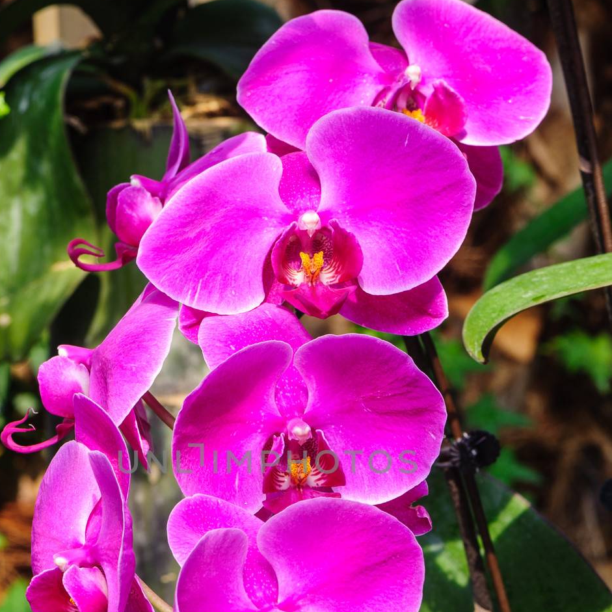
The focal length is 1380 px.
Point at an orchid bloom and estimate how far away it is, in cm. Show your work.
Location: (315, 220)
Endpoints: (138, 264), (471, 180)
Span in pixels = sqrt((471 - 138)**2 + (264 - 180)**2) = 343 px
Real span ~ 9.4 cm
Distance from the camera = focal length * real span / span in pixels = 1380 * 9.4 / 343 = 37.8 cm
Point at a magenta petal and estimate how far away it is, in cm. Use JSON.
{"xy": [112, 543], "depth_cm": 36.2}
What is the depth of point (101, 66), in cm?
57.8
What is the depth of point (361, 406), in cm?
36.3
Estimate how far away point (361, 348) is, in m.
0.354
